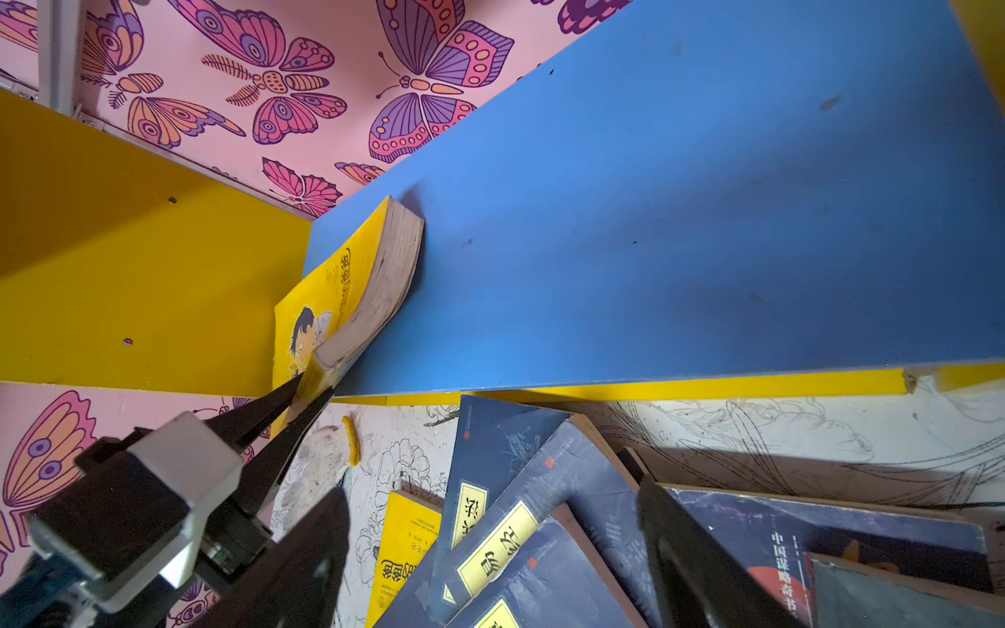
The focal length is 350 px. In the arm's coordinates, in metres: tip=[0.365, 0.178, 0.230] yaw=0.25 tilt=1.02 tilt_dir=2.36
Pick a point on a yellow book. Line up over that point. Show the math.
Yellow book: pixel (410, 515)
Where the gripper would land: (694, 474)
Gap right in the image ≈ -0.293 m
Gap up in the image ≈ -0.050 m
Image right, in the arm's axes = (cos(yaw), sin(yaw)) = (cos(0.25), sin(0.25)) = (0.969, 0.247)
Image up, in the arm's axes = (-sin(yaw), cos(yaw)) = (-0.247, 0.969)
Move = gap right · image right + gap up · image up = -0.293 · (0.969, 0.247) + (-0.050) · (-0.247, 0.969) = (-0.272, -0.121) m
Target = tip + move = (0.365, 0.178) + (-0.272, -0.121) = (0.093, 0.057) m
Length of the move = √((-0.272)² + (-0.121)²) = 0.298 m
Lined up to begin with (within 0.02 m)? 0.298 ≥ 0.02, so no
